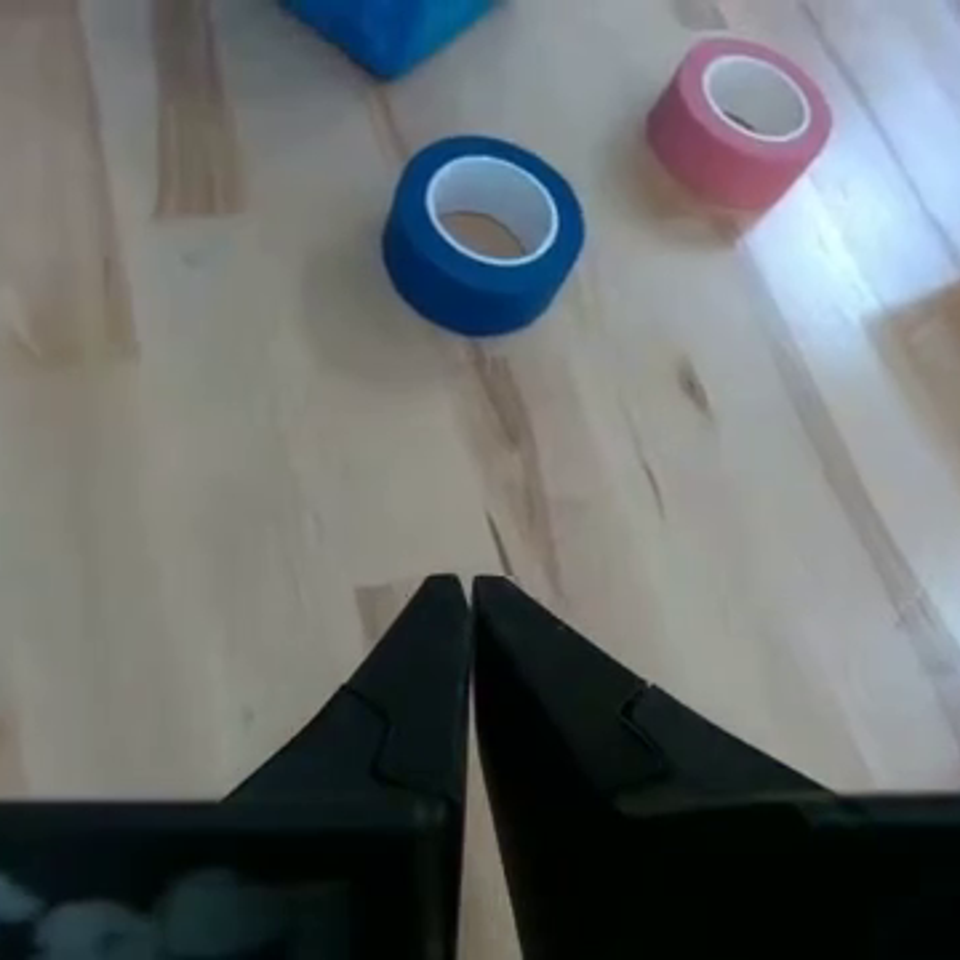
**Question:** How wide should I open the fingers to get around the pink roll at (742, 118)?
(1) 0.057 meters
(2) 0.028 meters
**Answer:** 1

**Question:** At what distance from the camera does the pink roll at (742, 118) appear?
(1) 1.065 meters
(2) 0.722 meters
(3) 0.332 meters
(4) 0.490 meters
**Answer:** 3

**Question:** Checking: how far is the blue tape roll at (481, 294) from my camera right now?
(1) 0.260 meters
(2) 0.519 meters
**Answer:** 1

**Question:** Let's figure out how wide the blue tape roll at (481, 294) is.
(1) 0.039 meters
(2) 0.026 meters
(3) 0.057 meters
(4) 0.084 meters
**Answer:** 3

